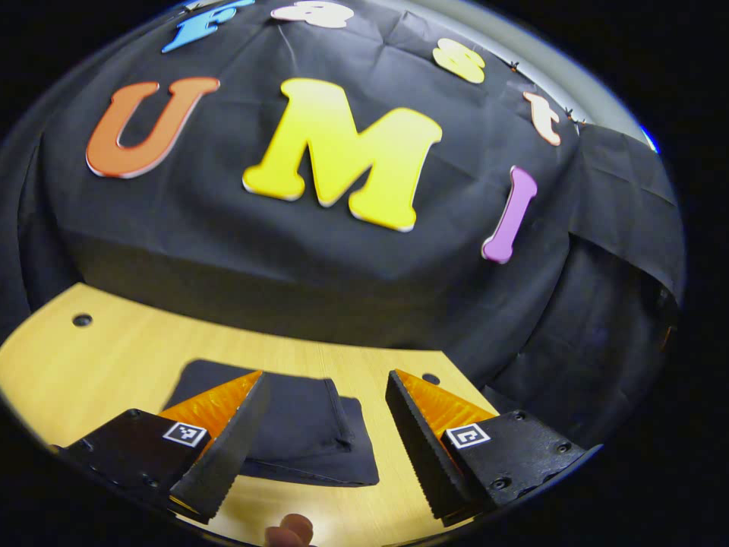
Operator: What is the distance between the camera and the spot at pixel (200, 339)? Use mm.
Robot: The distance from the camera to the spot at pixel (200, 339) is 398 millimetres.
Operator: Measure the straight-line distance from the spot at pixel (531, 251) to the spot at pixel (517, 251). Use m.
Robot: From the spot at pixel (531, 251) to the spot at pixel (517, 251) it is 0.085 metres.
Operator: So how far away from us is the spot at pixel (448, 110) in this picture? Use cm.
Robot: The spot at pixel (448, 110) has a depth from the camera of 37.0 centimetres.
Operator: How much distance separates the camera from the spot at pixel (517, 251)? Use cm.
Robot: Seen from the camera, the spot at pixel (517, 251) lies at a depth of 57.8 centimetres.
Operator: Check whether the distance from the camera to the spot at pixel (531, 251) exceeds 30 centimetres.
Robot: yep
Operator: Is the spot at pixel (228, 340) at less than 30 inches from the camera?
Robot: yep
